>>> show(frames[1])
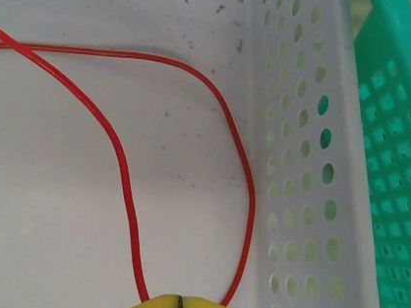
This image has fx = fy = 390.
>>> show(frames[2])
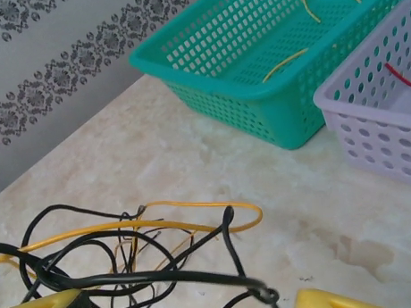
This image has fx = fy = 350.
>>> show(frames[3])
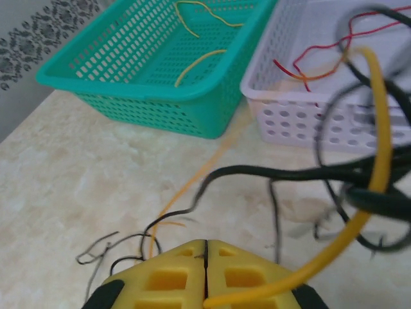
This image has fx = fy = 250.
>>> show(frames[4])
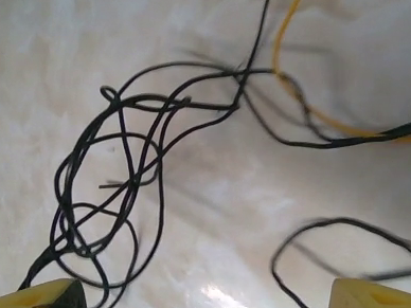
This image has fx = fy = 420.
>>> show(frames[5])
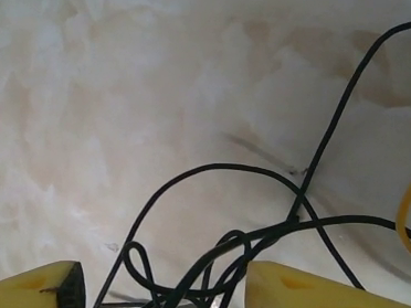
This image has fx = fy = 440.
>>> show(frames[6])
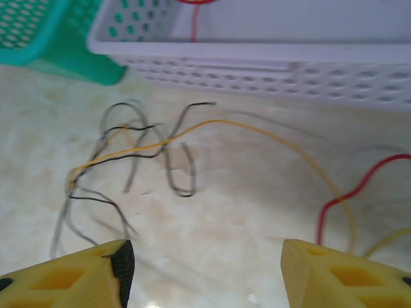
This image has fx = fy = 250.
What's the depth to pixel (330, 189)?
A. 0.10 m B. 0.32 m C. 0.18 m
C.

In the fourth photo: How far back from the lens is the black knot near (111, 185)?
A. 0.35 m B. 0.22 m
B.

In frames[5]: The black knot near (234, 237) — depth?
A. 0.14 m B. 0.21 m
A.

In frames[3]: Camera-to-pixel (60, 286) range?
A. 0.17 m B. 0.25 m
B.

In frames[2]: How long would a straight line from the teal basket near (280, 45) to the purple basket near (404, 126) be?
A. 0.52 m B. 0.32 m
B.

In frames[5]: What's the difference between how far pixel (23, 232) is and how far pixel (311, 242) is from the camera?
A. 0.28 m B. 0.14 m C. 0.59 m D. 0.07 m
D.

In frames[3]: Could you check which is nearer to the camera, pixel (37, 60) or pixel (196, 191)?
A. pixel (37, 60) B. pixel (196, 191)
B.

